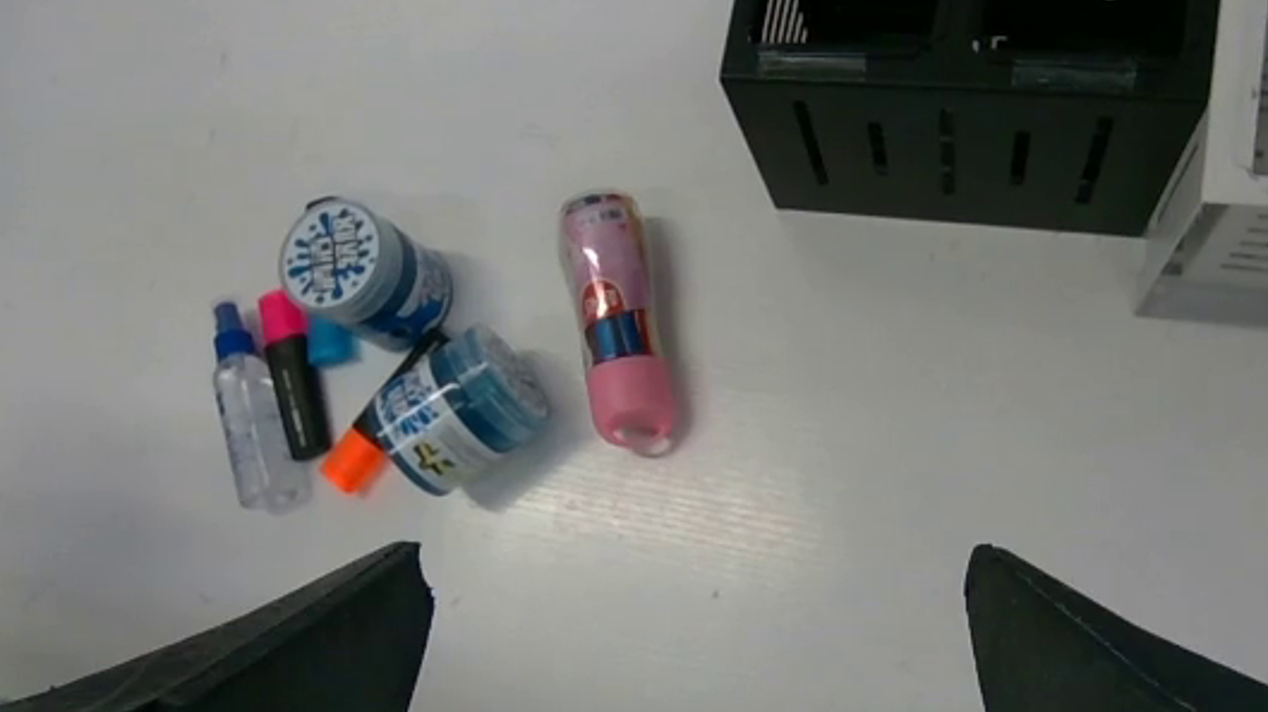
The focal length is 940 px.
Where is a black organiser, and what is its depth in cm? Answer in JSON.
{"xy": [974, 152], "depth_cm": 41.0}
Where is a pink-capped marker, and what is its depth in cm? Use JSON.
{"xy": [293, 370], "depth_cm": 54.9}
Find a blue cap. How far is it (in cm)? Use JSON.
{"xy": [233, 332], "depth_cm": 55.7}
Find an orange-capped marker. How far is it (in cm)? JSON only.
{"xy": [355, 456], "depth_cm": 52.9}
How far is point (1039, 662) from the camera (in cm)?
11.5
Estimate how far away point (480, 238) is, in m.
0.553
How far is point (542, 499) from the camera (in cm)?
51.3
